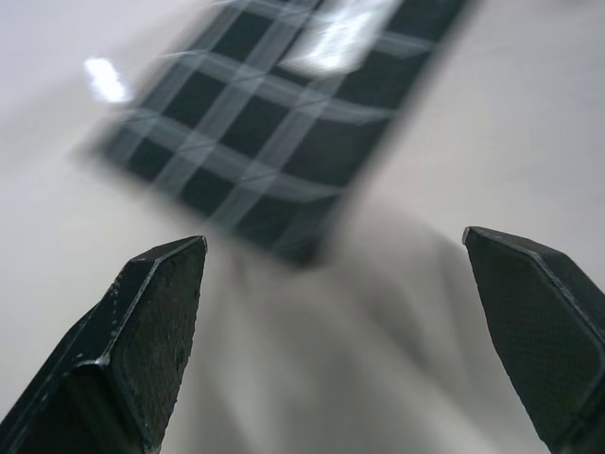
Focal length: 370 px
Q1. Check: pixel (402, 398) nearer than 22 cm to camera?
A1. yes

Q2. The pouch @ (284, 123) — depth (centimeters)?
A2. approximately 14.5 cm

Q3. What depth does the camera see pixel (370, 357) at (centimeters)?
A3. approximately 10.4 cm

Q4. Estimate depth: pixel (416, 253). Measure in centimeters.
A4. approximately 11.4 cm

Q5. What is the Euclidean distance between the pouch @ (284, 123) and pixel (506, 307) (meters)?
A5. approximately 0.101 m

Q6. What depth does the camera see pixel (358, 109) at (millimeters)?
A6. approximately 141 mm

